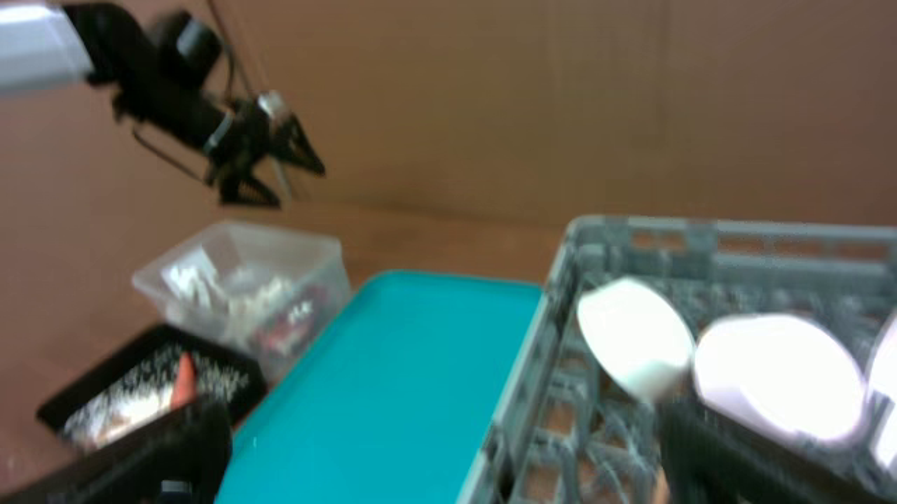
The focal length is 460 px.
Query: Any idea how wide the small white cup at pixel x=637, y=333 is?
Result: That'd be about 10.8 cm.
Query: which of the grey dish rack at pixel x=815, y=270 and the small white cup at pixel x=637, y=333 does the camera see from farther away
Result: The grey dish rack sits farther back.
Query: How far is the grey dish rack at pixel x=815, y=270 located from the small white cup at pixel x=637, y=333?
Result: About 26.1 cm apart.
